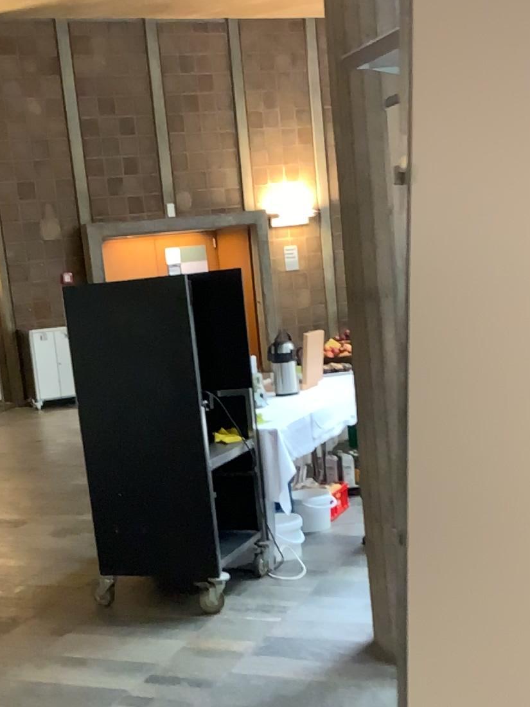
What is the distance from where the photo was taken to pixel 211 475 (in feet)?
15.8

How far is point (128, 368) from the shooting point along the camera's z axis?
452 cm

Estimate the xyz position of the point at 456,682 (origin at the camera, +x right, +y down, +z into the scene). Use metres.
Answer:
(0.31, 0.53, 1.63)

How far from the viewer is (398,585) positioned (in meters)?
3.72

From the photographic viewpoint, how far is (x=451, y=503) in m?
1.60

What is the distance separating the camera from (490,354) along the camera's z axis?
1475 mm

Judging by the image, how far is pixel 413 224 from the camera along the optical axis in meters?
1.61

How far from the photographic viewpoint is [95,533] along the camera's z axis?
4.76 meters

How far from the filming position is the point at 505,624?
1.50 metres

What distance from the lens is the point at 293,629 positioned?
427cm

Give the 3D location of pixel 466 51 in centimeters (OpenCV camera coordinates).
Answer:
(28, -41, 147)

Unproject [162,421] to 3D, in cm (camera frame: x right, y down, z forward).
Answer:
(-45, 30, 449)
